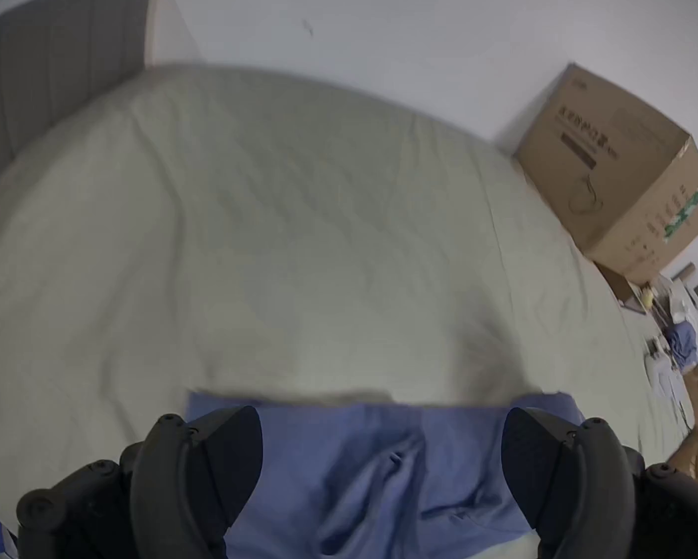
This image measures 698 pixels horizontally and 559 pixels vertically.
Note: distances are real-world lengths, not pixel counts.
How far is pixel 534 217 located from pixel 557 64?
2.369 ft

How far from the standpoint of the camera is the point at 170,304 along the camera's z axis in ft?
0.802

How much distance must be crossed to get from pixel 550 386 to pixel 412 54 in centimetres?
101.7

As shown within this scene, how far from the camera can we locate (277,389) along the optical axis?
0.229 meters

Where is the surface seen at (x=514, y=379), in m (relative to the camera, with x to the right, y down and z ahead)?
(0.203, 0.126, 0.297)

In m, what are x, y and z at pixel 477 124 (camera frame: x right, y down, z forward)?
(0.488, -0.620, 0.929)

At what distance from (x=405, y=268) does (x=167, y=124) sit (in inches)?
20.41

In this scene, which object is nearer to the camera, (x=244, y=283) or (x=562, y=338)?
(x=244, y=283)

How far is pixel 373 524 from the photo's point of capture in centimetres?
16.2

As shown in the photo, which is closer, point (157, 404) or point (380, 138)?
point (157, 404)

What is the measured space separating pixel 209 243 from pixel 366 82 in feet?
2.831

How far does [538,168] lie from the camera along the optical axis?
33.29 inches

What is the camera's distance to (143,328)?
8.72 inches

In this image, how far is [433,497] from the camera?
0.622ft

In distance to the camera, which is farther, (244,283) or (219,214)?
(219,214)

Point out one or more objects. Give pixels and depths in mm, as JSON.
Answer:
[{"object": "shirt", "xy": [371, 484], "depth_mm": 189}]

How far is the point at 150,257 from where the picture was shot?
26.5 cm

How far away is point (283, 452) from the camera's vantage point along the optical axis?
194mm
